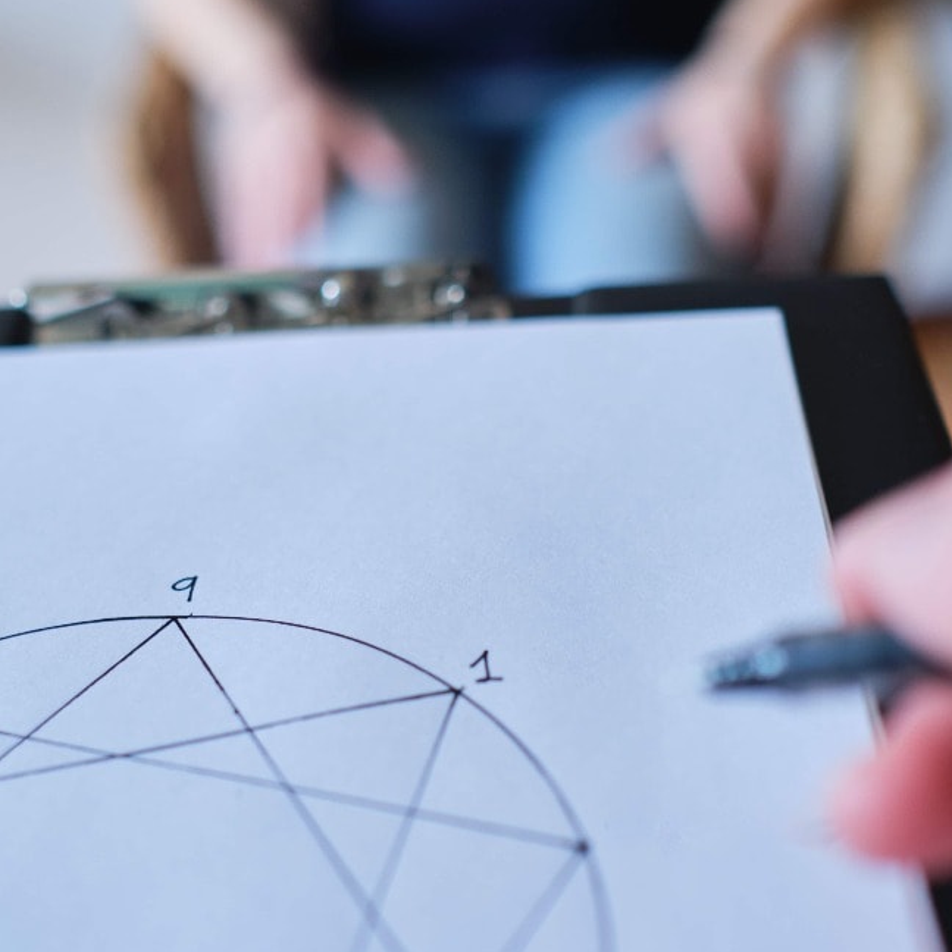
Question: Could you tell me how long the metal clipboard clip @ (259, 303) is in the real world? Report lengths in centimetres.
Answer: I'd say 11.2 centimetres.

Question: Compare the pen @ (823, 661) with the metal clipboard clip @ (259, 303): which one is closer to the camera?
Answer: The pen sits closer.

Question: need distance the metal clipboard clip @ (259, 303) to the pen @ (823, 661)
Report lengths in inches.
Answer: Looks like 6.7 inches.

